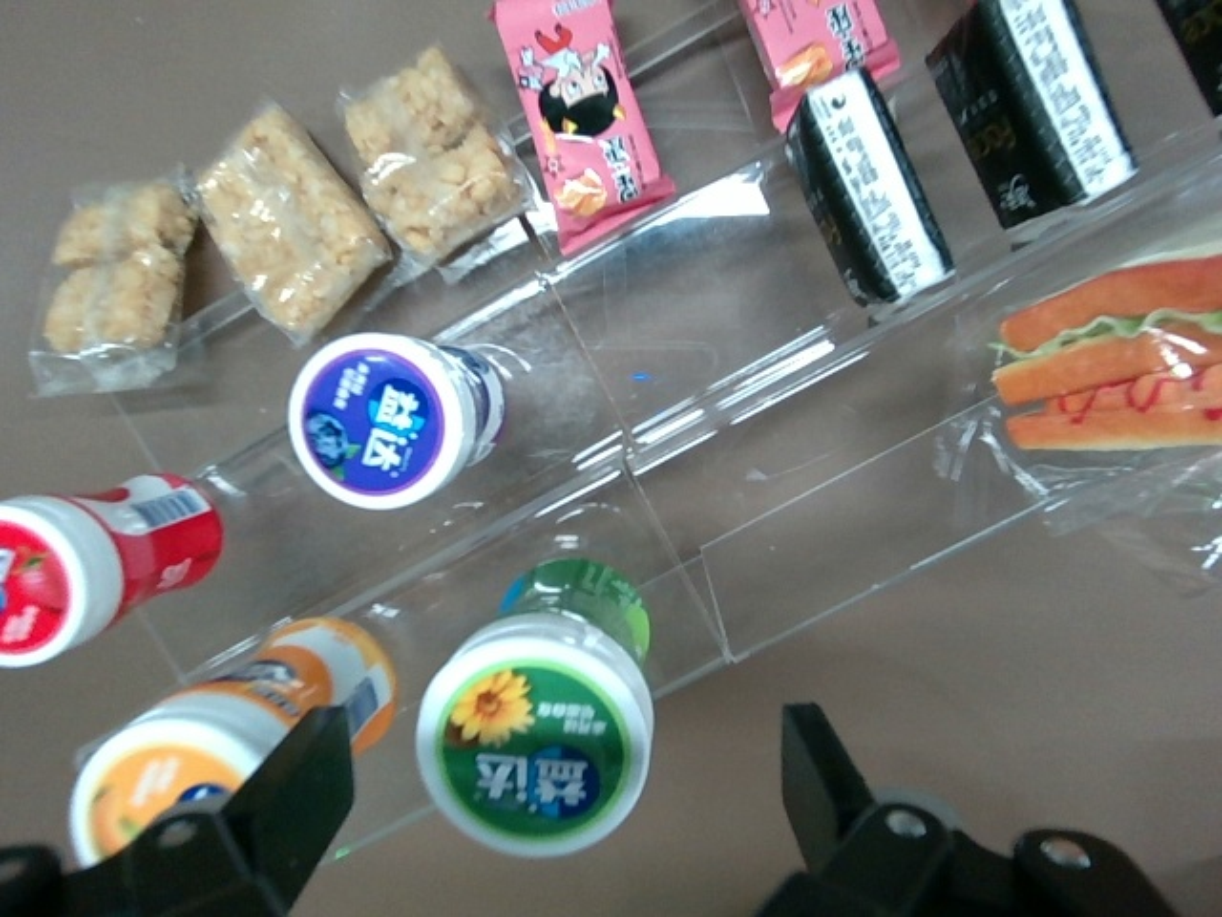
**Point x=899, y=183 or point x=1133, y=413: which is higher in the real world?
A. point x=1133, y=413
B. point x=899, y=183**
A

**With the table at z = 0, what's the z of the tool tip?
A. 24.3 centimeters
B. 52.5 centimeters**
A

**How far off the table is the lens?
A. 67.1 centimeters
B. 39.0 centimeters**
B

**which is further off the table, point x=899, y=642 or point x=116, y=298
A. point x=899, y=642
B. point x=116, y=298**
B

